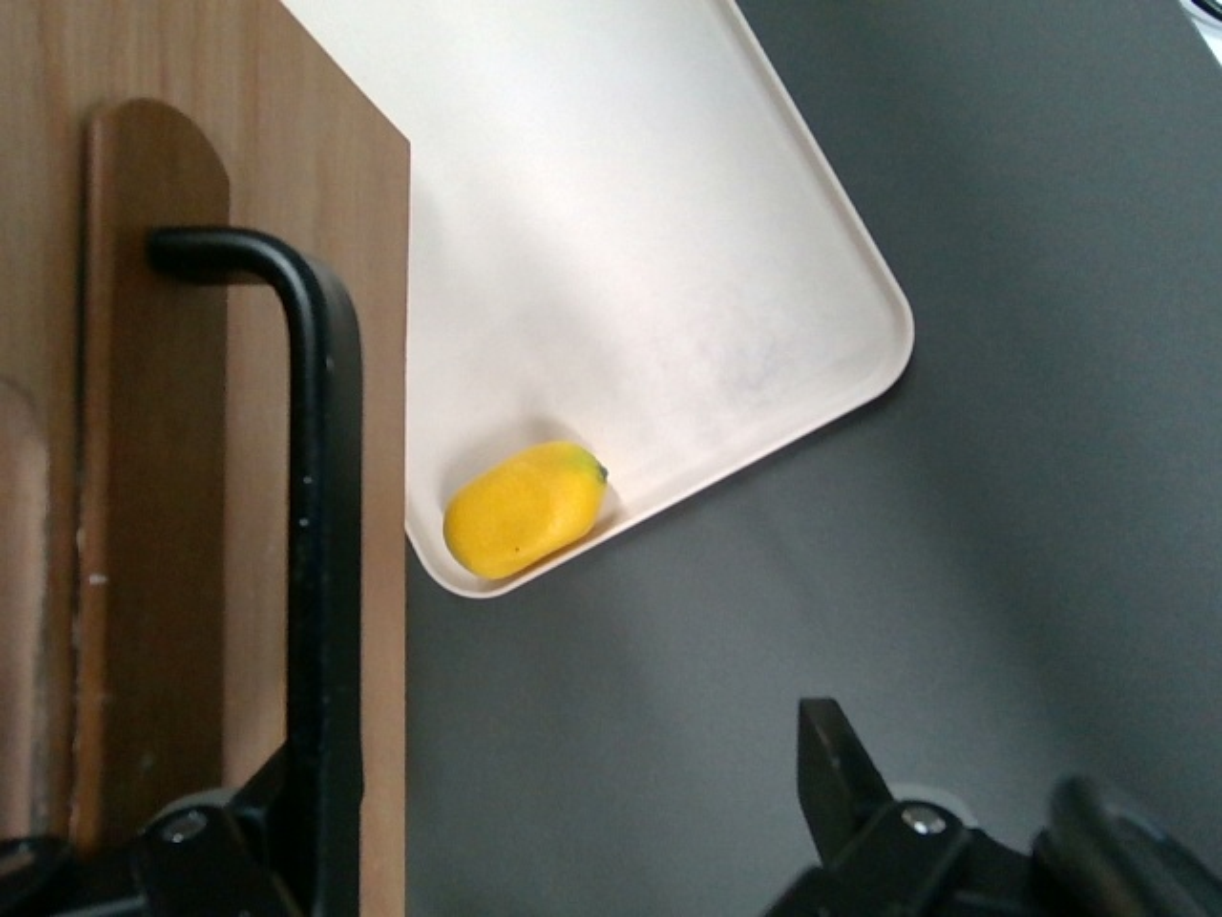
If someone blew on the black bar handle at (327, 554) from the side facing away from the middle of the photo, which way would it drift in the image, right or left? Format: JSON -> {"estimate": "right"}
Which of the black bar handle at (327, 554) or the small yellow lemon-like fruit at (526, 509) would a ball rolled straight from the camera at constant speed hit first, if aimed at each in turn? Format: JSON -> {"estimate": "the black bar handle"}
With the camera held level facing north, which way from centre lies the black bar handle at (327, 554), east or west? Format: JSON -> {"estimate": "west"}
